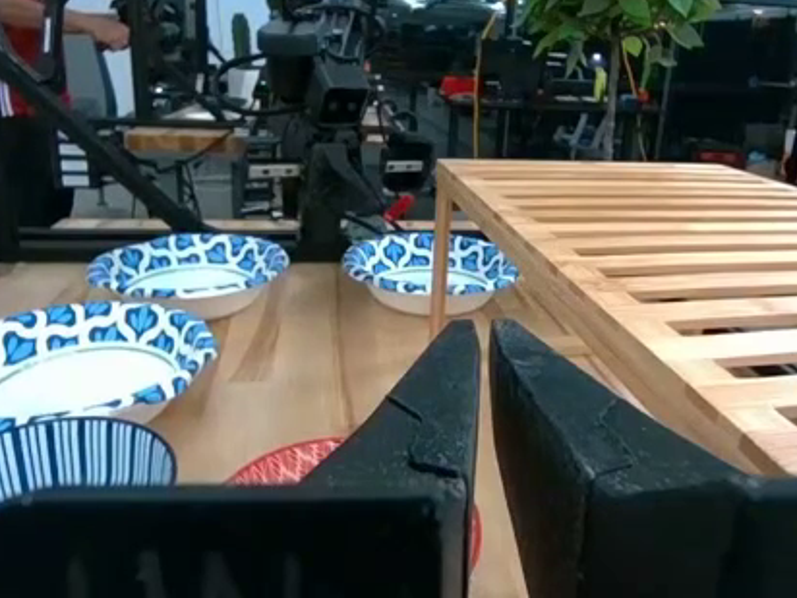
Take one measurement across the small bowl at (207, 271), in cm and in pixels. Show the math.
Actual size ≈ 17.1 cm
Opposite edges: (88, 276), (275, 276)
Size in the image = 275 - 88 = 187 px
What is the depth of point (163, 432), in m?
0.414
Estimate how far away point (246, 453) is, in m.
0.395
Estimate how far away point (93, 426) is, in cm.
31.4
